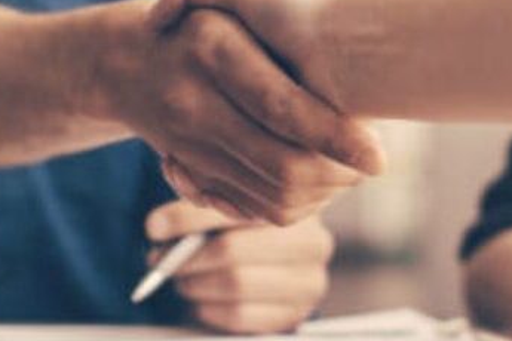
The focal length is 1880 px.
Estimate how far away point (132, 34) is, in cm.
88.0
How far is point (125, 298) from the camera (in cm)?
119.2
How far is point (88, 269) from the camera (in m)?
1.182
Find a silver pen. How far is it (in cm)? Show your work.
Pixel: (168, 266)
Edge pixels: (131, 301), (205, 233)
Apparent size = √((205 - 131)² + (301 - 233)²) = 100 px
True size ≈ 5.0 cm
Depth = focal length · true size / apparent size = 1880 · 5.0 / 100 = 94.0 cm
